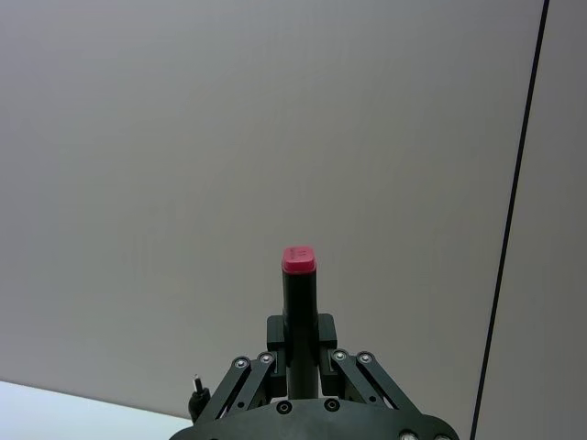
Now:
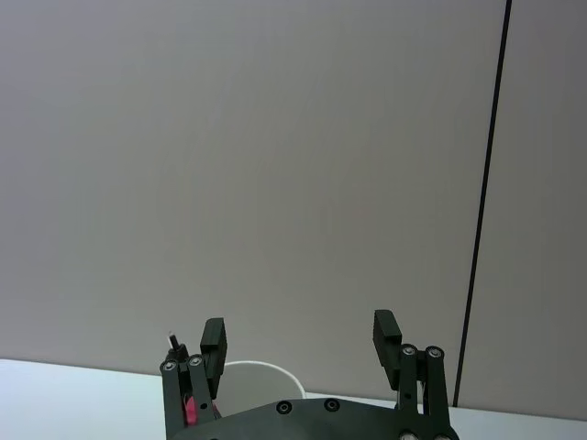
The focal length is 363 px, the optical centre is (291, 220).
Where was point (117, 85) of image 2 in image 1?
[163, 129]
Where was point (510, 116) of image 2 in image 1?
[532, 188]
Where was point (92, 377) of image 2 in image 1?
[98, 410]
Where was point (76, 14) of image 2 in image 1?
[135, 64]
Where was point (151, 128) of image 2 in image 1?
[189, 171]
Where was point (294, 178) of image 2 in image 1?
[322, 229]
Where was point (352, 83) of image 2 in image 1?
[384, 146]
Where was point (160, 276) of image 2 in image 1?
[179, 312]
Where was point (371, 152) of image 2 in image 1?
[398, 211]
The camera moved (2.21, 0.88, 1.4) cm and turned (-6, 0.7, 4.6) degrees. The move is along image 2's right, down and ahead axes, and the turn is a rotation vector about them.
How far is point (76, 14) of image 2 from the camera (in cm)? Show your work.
In image 1: (135, 64)
Lens distortion: small
Corrected for the turn = (135, 64) rotated by (6, -0.7, -4.6) degrees = (107, 30)
Shift in x = 107 - 76 = 31 px
Pixels from centre = 107 - 291 = -184 px
Depth = (focal length * move right - pixels from centre * move ahead) / shift = (363 * 2.21 - (-184) * 1.4) / 31 = (802.23 - (-257.6)) / 31 = 1059.83 / 31 = 34.2 cm
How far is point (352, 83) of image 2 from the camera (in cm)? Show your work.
In image 1: (384, 146)
Lens distortion: small
Corrected for the turn = (384, 146) rotated by (6, -0.7, -4.6) degrees = (374, 98)
Shift in x = 374 - 352 = 22 px
Pixels from centre = 374 - 291 = 83 px
Depth = (focal length * move right - pixels from centre * move ahead) / shift = (363 * 2.21 - 83 * 1.4) / 22 = (802.23 - 116.2) / 22 = 686.03 / 22 = 31.2 cm
